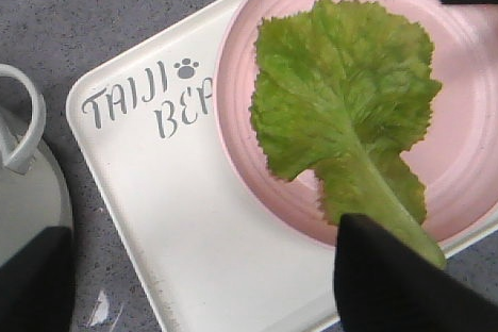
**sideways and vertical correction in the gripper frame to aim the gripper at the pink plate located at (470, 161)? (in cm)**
18.3 cm right, 8.2 cm down

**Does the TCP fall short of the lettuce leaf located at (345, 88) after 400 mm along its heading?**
no

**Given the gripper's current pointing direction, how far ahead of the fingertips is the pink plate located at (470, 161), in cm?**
approximately 21.6 cm

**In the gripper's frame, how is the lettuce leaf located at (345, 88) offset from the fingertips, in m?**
0.092 m right, 0.029 m down, 0.211 m forward

